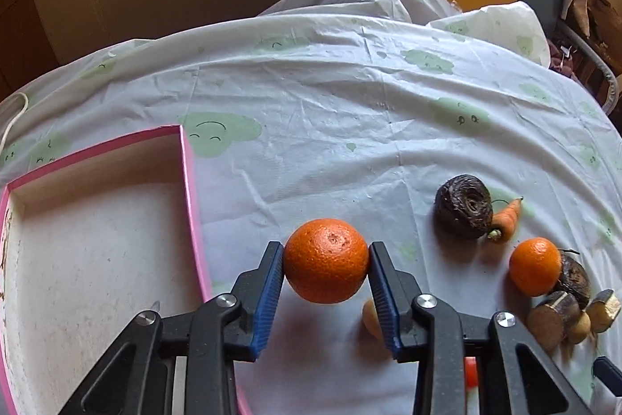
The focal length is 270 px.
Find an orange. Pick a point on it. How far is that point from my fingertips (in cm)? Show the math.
Where the fingertips would meet: pixel (324, 247), depth ≈ 13.1 cm
Orange: pixel (325, 254), depth ≈ 10.4 cm
Forward = object depth − fingertip depth = 10.4 − 13.1 = -2.7 cm
Right of the fingertips ≈ 0.0 cm
Down from the fingertips ≈ -0.4 cm
Straight-line distance = √(forward² + right² + down²) = √((-2.7)² + 0.0² + (-0.4)²) = 2.7 cm
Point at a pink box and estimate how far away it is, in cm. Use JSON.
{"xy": [95, 238], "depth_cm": 13.2}
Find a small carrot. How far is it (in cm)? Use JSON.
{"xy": [505, 221], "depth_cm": 15.6}
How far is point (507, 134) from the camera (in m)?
0.226
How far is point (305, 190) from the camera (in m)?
0.177
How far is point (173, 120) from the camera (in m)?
0.196
